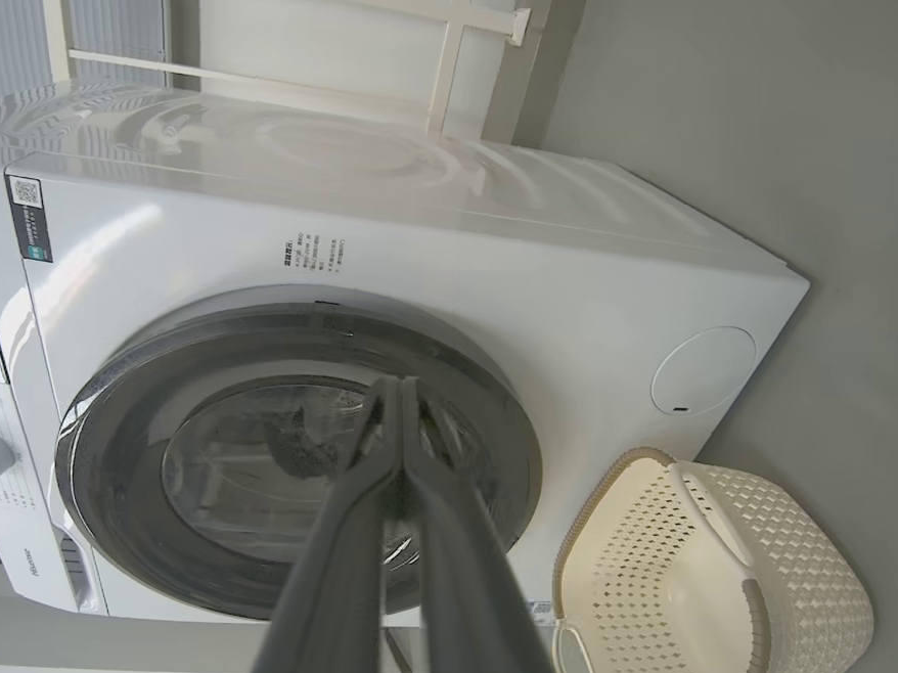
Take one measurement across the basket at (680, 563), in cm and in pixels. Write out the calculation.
Physical size ≈ 27.8 cm
Edges: (557, 561), (849, 567)
Apparent size = √((849 - 557)² + (567 - 561)²) = 292 px
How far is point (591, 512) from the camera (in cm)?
54.0
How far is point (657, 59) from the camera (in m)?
0.720
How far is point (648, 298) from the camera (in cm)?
42.2
